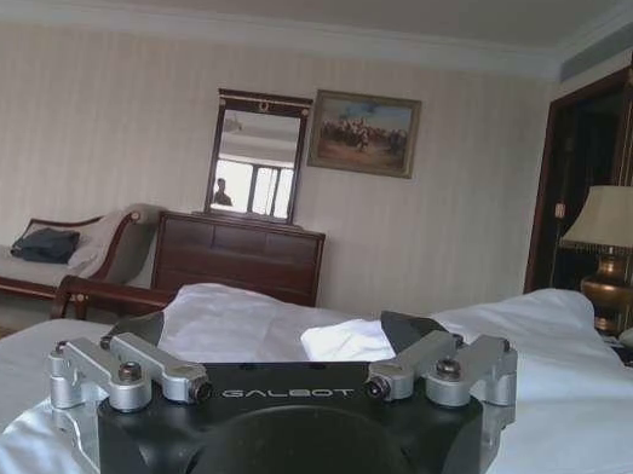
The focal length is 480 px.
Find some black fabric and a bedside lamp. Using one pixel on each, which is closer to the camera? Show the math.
Black fabric: at (47, 244), depth ≈ 333.9 cm
Bedside lamp: at (602, 230), depth ≈ 225.2 cm
Depths: 225.2 < 333.9
Closer to the camera: bedside lamp
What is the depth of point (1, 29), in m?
3.997
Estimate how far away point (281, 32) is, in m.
3.789
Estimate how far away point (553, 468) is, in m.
0.345
